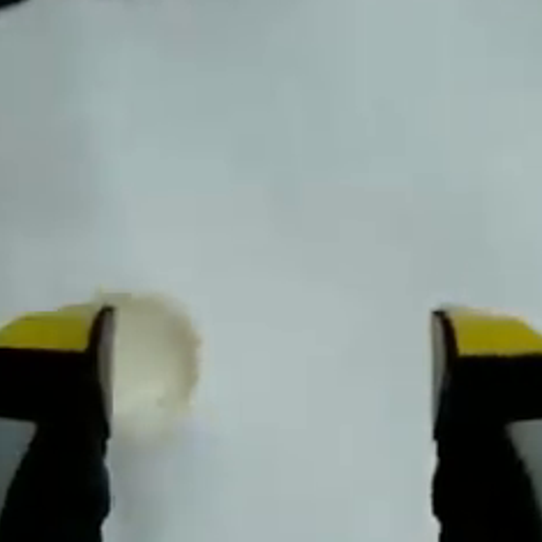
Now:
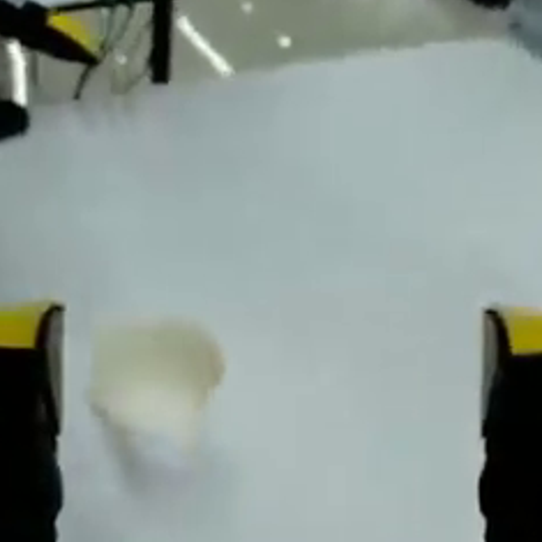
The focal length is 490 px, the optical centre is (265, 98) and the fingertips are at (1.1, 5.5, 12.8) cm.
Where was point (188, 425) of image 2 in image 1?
[170, 395]
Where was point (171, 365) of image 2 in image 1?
[148, 337]
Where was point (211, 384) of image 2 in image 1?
[191, 350]
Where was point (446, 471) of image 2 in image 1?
[412, 460]
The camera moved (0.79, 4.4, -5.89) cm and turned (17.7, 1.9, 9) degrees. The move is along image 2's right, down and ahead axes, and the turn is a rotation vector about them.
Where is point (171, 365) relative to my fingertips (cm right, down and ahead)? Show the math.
Same point in image 1: (148, 337)
Lens distortion: large, but it mostly cancels out here
Without the rotation = (148, 337) rotated by (-17.7, -1.9, -9) degrees = (162, 592)
Parallax in y = 592 - 365 = 227 px
Pixels from centre = 592 - 98 = 494 px
Depth = (focal length * move down - pixels from centre * move ahead) / parallax = (490 * 4.4 - 494 * (-5.89)) / 227 = (2156 - (-2909.66)) / 227 = 5065.66 / 227 = 22.3 cm
Right of the camera ≈ -4.9 cm
Down from the camera ≈ 13.9 cm
From the fingertips = (right, down, depth) - fingertips = (-4.9, 13.9, 22.3) - (1.1, 5.5, 12.8) = (-6.0, 8.4, 9.5) cm
Between the fingers? no
